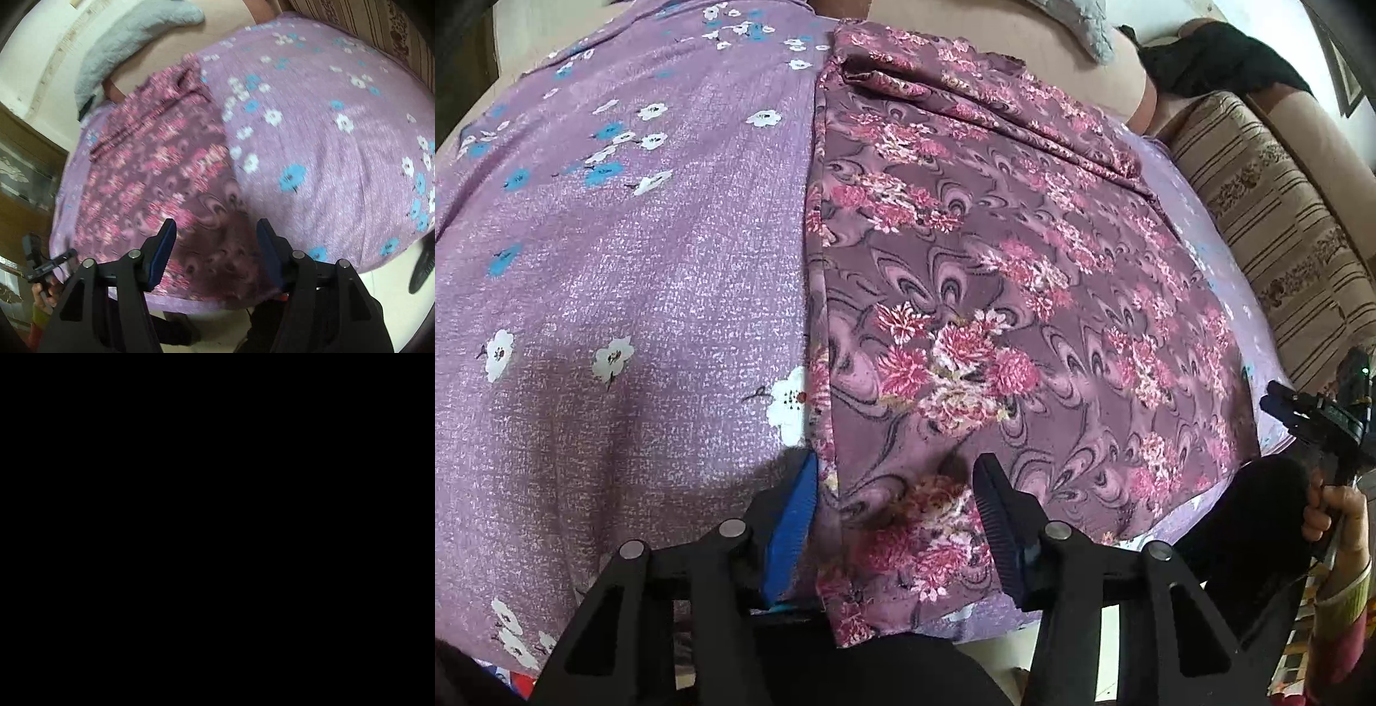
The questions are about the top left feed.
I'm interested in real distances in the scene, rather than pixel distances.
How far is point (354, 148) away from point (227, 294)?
198 mm

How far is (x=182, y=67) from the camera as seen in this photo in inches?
13.85

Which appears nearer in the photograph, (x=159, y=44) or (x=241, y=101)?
(x=241, y=101)

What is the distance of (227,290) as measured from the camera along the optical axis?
141 mm

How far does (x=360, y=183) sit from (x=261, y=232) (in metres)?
0.11

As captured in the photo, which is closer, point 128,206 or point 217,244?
point 217,244

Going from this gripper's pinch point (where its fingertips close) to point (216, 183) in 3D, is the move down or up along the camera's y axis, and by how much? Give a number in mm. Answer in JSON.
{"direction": "up", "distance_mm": 32}

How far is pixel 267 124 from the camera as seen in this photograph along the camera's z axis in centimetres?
19.1

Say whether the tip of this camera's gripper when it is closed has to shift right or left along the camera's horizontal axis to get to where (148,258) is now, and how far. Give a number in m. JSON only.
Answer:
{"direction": "left", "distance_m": 0.034}

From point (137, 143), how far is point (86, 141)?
520 mm

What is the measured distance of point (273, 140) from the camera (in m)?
0.18

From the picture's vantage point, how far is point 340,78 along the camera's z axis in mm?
165

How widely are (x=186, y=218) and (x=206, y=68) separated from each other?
13.30 inches

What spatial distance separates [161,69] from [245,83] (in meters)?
0.47

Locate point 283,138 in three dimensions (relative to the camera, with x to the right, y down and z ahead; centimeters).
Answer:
(7.6, -4.6, 17.5)

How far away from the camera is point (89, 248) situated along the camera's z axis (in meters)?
0.25

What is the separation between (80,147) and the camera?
0.60 m

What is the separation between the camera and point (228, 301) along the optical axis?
0.14 meters

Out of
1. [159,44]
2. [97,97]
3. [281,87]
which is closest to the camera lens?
[281,87]

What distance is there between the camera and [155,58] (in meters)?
0.48

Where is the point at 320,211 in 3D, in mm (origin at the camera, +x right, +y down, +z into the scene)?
(97, 30, 131)

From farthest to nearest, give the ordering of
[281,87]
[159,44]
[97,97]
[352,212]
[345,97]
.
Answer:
[97,97]
[159,44]
[281,87]
[345,97]
[352,212]

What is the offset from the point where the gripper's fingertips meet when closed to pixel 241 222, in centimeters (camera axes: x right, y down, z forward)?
(2.5, 0.7, 3.4)

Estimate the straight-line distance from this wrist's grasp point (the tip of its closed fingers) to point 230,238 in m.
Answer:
0.04

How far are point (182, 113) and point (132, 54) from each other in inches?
18.98

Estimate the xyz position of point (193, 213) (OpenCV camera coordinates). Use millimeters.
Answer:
(-26, 39, 191)

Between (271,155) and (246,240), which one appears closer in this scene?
(246,240)
